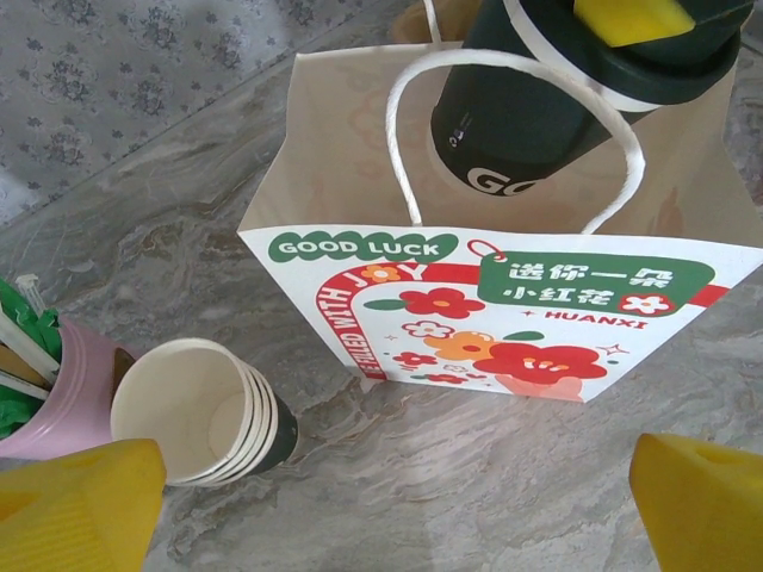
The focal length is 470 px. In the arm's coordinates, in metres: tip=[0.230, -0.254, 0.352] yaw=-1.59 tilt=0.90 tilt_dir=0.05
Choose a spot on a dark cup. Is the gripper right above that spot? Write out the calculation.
Dark cup: at (537, 107)
Spot straight below the gripper: (432, 502)
Gap right in the picture ~ 0.049 m
Gap up in the picture ~ 0.119 m
Picture right, in the arm's axes = (cos(yaw), sin(yaw)) = (cos(-1.59), sin(-1.59)) = (-0.019, -1.000)
Picture up, in the arm's axes = (-sin(yaw), cos(yaw)) = (1.000, -0.019)
Move = gap right * picture right + gap up * picture up = 0.049 * (-0.019, -1.000) + 0.119 * (1.000, -0.019) = (0.118, -0.051) m
Target = tip + move = (0.230, -0.254) + (0.118, -0.051) = (0.348, -0.305) m
Length of the move = sqrt(0.118**2 + (-0.051)**2) = 0.129 m
Lined up (within 0.02 m)? 0.129 >= 0.02, so no
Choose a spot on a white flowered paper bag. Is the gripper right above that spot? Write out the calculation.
White flowered paper bag: at (501, 310)
Spot straight below the gripper: (432, 502)
Gap right in the picture ~ 0.045 m
Gap up in the picture ~ 0.089 m
Picture right, in the arm's axes = (cos(yaw), sin(yaw)) = (cos(-1.59), sin(-1.59)) = (-0.019, -1.000)
Picture up, in the arm's axes = (-sin(yaw), cos(yaw)) = (1.000, -0.019)
Move = gap right * picture right + gap up * picture up = 0.045 * (-0.019, -1.000) + 0.089 * (1.000, -0.019) = (0.088, -0.047) m
Target = tip + move = (0.230, -0.254) + (0.088, -0.047) = (0.318, -0.301) m
Length of the move = sqrt(0.088**2 + (-0.047)**2) = 0.100 m
Lined up (within 0.02 m)? 0.100 >= 0.02, so no
